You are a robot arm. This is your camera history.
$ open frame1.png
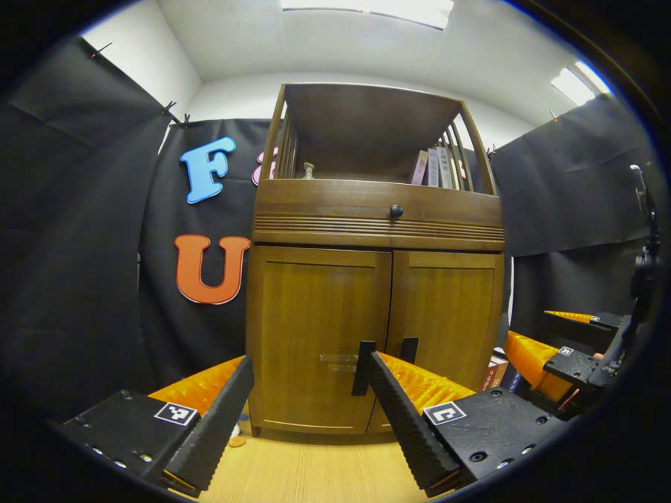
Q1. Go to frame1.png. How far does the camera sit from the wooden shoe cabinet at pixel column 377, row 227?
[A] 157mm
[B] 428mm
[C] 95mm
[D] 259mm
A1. B

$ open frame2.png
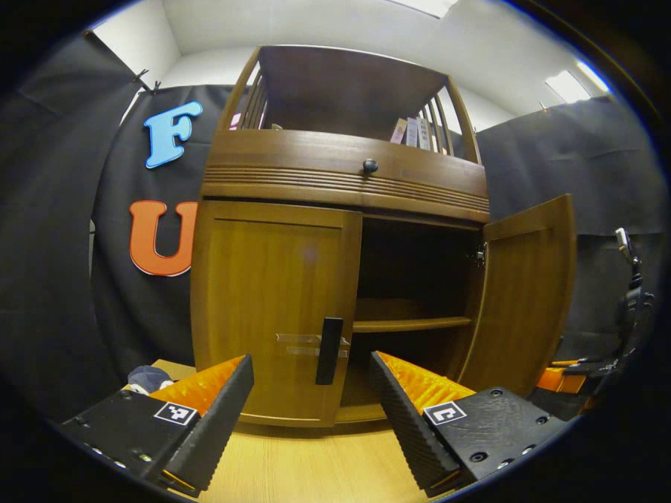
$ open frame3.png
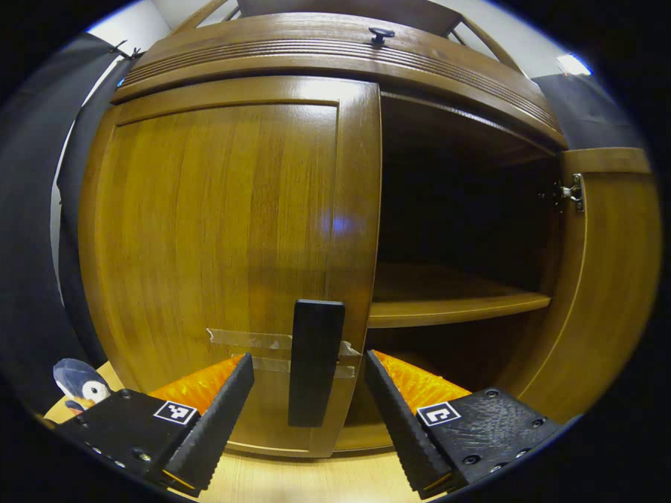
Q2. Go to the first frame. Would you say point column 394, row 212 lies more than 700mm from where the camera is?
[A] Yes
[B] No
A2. B

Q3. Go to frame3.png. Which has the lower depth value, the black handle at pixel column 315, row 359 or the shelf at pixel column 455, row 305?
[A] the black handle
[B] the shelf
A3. A

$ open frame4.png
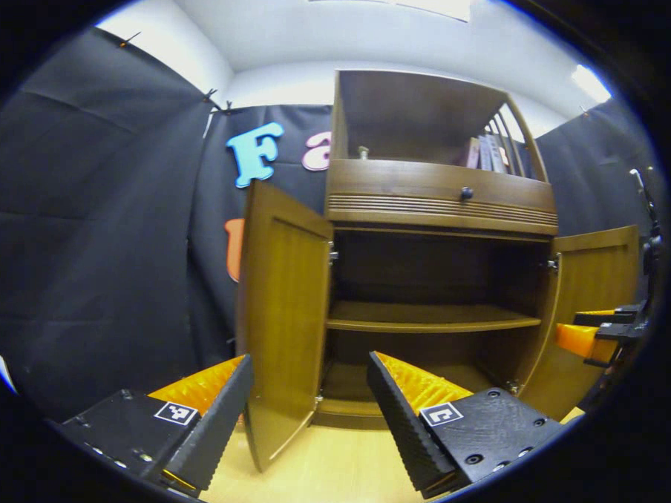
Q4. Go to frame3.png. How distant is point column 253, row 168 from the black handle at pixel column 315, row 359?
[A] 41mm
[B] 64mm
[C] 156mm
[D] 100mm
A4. C

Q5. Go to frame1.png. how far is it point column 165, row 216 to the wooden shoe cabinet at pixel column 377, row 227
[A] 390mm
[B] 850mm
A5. B

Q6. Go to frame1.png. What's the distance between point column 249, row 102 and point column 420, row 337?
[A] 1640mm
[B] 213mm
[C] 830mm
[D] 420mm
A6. A

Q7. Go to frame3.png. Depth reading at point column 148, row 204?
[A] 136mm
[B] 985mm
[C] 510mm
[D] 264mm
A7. A

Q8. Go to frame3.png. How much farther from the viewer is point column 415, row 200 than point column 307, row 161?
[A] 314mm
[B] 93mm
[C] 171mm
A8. A

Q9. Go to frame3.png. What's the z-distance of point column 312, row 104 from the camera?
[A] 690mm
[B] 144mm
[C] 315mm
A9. B

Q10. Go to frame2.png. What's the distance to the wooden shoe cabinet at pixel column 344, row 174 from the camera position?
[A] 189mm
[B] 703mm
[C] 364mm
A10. C

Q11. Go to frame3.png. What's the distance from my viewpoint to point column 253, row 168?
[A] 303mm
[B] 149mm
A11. B

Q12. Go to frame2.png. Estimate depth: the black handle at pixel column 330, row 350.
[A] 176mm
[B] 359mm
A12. B

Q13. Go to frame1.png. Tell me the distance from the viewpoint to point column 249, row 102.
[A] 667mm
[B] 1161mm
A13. B

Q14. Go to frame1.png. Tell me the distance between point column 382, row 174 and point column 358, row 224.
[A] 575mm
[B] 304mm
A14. A

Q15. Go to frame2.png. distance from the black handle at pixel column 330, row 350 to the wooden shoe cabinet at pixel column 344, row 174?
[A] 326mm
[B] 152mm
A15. A

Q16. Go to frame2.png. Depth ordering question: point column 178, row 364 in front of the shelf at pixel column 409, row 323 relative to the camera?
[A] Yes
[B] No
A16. B

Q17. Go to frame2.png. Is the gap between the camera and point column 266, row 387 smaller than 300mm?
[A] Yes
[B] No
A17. B

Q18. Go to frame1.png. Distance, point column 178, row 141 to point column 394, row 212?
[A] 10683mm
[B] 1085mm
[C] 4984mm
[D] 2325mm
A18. B

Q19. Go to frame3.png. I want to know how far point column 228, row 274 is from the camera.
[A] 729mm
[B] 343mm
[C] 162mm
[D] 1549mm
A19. C

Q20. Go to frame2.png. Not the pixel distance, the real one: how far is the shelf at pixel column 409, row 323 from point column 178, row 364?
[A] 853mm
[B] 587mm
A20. A

